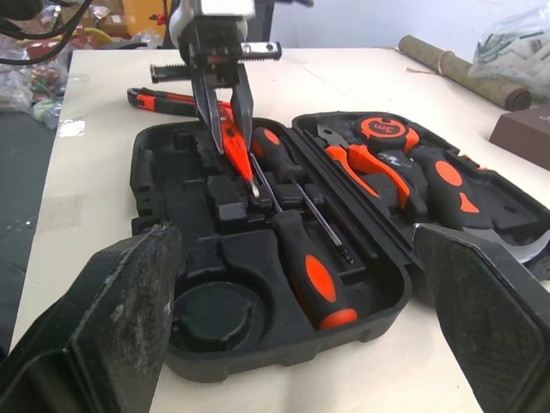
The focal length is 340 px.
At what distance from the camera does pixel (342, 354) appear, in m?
0.182
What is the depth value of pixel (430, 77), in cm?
64.0
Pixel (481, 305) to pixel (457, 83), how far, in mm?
674
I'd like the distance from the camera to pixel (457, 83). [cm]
62.0
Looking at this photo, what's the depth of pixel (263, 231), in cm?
22.0
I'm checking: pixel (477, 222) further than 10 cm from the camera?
Yes
